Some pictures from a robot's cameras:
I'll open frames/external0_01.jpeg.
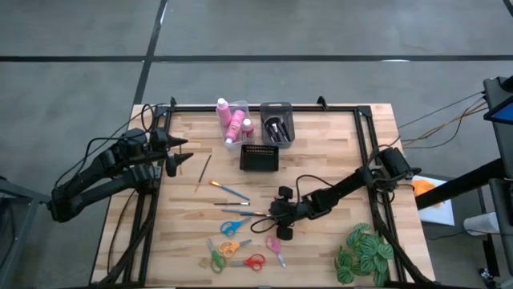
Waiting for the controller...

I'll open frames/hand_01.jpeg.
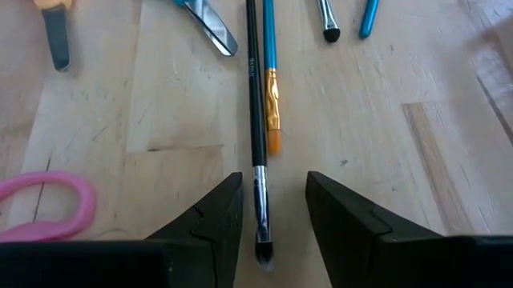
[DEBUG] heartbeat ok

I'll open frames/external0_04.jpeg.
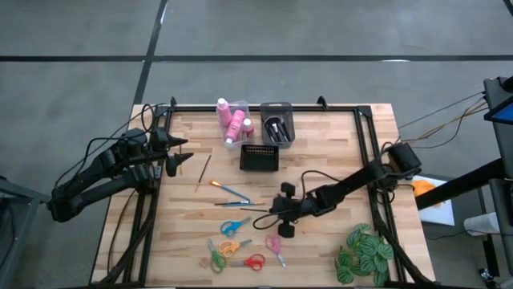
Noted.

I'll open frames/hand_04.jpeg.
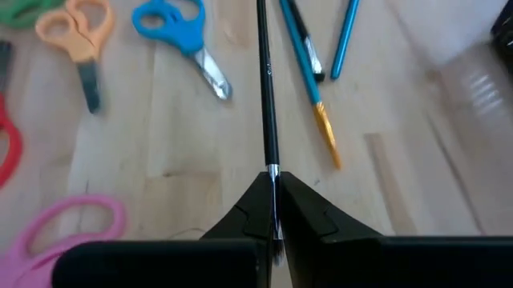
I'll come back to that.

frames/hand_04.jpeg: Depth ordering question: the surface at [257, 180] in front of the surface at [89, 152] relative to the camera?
Yes
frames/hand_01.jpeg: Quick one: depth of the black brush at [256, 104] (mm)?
122 mm
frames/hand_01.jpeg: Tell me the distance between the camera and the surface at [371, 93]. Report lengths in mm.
131 mm
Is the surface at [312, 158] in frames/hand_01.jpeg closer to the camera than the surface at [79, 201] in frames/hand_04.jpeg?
Yes
